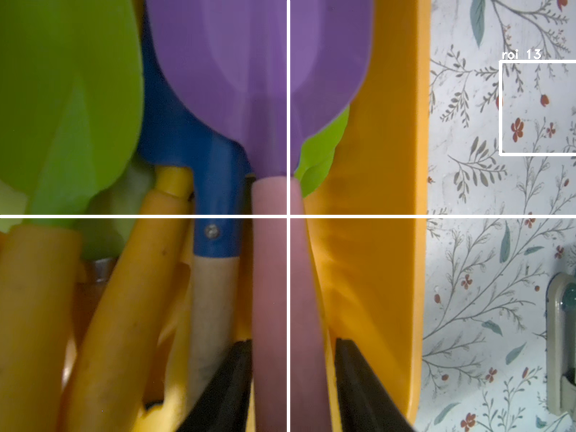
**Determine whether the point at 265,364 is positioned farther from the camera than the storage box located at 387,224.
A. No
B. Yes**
A

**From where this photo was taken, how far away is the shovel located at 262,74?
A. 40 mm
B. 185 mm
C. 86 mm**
C

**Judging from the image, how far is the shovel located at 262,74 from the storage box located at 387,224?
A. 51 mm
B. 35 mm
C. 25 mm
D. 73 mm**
D

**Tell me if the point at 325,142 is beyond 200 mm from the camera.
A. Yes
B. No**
B

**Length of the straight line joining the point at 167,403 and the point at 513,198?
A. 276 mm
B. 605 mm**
A

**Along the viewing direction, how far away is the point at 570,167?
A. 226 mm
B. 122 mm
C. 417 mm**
A

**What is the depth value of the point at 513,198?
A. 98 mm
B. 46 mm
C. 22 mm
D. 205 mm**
D

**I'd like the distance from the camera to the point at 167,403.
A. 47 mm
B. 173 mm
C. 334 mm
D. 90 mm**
D

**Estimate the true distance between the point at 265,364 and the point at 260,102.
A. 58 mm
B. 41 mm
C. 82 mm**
C

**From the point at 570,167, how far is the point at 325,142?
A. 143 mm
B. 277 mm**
B

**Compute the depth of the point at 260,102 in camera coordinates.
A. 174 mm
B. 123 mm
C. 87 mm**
C

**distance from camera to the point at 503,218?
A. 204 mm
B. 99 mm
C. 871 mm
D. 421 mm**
A

